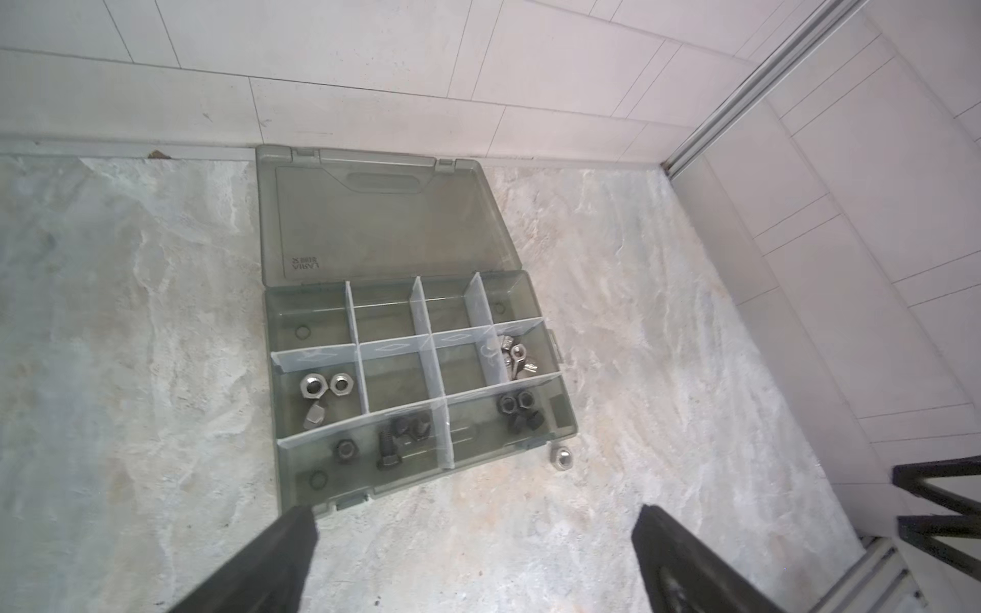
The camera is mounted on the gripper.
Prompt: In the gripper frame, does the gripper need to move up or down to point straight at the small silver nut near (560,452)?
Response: down

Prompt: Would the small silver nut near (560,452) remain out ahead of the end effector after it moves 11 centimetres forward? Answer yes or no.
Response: yes

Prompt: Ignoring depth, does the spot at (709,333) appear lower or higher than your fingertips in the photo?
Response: higher

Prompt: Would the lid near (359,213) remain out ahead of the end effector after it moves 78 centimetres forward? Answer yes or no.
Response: no

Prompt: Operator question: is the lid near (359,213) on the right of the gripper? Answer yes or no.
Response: no

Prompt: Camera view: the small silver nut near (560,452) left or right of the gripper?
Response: right

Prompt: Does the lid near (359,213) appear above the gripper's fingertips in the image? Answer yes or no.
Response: yes

